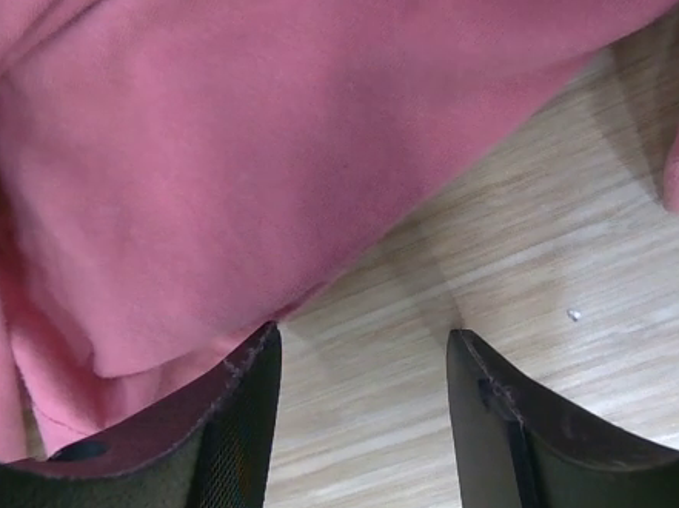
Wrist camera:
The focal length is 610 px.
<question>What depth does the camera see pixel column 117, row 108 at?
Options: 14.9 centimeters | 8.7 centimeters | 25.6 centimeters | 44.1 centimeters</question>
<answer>14.9 centimeters</answer>
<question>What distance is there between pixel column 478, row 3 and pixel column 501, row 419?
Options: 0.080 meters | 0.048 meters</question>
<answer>0.080 meters</answer>
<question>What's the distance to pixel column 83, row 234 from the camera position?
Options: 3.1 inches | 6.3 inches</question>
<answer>6.3 inches</answer>
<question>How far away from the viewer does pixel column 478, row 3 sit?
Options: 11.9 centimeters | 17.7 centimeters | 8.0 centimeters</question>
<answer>11.9 centimeters</answer>
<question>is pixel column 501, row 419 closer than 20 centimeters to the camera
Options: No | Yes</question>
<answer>Yes</answer>
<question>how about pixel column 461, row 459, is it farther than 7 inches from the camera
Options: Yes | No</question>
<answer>No</answer>
